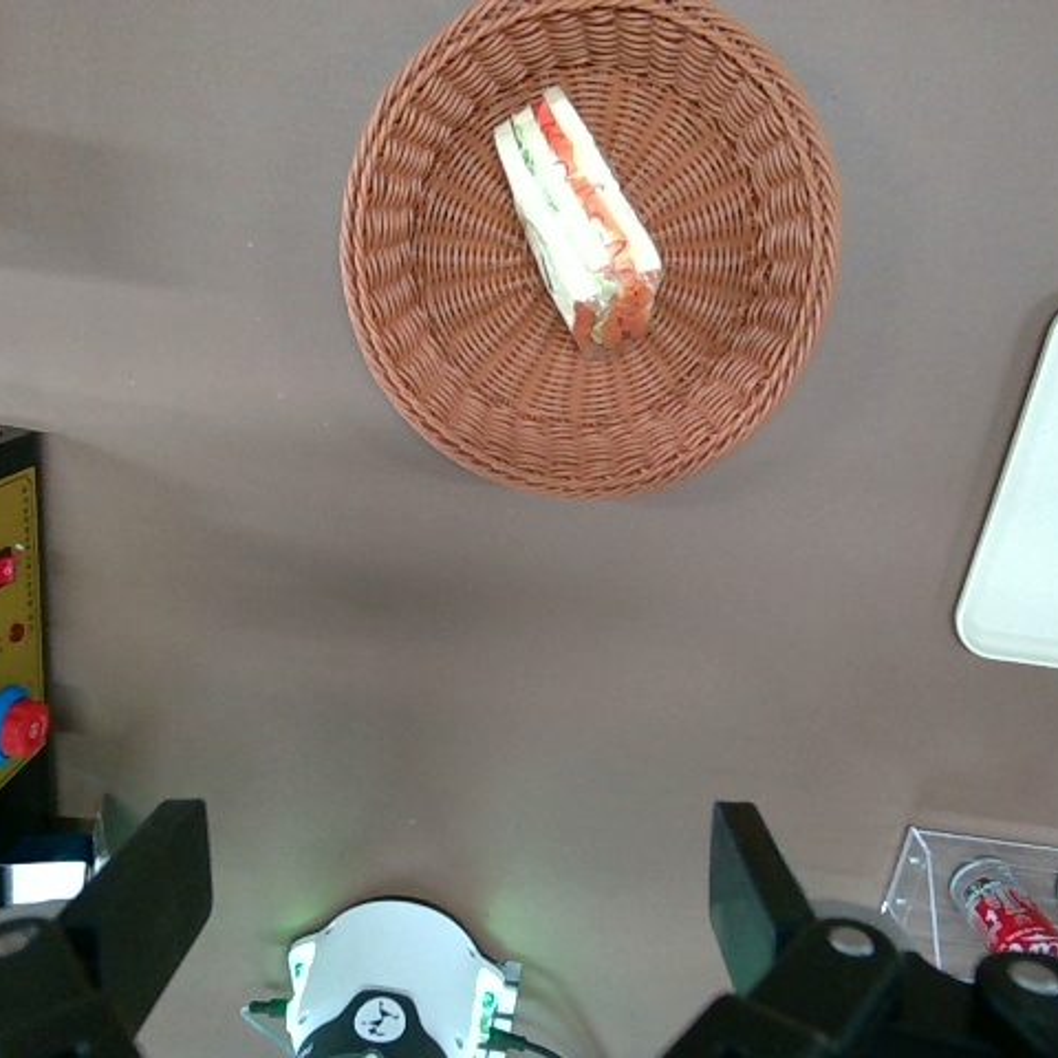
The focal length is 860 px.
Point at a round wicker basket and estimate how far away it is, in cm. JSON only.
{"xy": [437, 333], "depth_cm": 56.1}
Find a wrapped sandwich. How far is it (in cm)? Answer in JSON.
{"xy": [576, 214], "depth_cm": 45.3}
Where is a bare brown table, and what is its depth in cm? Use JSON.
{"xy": [481, 640], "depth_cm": 64.7}
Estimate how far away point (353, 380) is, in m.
0.587
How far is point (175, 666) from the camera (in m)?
0.664
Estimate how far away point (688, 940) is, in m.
0.732
